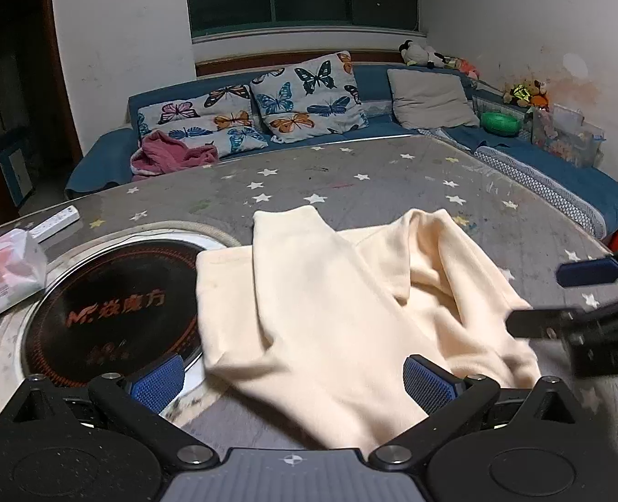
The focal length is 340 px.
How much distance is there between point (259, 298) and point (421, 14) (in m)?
3.311

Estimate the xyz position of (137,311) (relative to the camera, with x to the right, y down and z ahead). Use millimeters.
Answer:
(-163, 56, 291)

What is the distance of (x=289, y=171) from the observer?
529 mm

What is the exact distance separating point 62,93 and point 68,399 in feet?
6.943

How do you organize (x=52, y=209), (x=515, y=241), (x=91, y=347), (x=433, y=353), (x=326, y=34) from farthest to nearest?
(x=326, y=34), (x=52, y=209), (x=515, y=241), (x=91, y=347), (x=433, y=353)

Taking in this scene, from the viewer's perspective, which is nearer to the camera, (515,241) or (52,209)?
(515,241)

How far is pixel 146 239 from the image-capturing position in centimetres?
39.2

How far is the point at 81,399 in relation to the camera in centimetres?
8.0

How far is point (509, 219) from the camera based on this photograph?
0.394m

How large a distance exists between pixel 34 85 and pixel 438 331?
3993 mm

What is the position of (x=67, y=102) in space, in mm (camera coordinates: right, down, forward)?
(-1367, -885, 1456)

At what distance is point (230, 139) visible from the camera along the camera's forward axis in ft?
5.097

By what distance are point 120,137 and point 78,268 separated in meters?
1.300

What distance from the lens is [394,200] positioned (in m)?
0.436

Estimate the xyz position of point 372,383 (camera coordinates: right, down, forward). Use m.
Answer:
(0.039, 0.081, 0.195)

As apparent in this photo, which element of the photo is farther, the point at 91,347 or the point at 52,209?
the point at 52,209

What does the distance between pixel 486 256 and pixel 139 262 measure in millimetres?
373

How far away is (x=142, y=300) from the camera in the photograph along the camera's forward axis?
11.91 inches

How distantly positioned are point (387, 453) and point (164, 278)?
1.049ft

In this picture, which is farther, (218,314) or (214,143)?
(214,143)

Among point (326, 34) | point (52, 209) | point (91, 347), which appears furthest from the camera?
point (326, 34)

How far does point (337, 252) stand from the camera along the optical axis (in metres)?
0.301

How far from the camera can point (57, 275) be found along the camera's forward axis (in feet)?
1.119
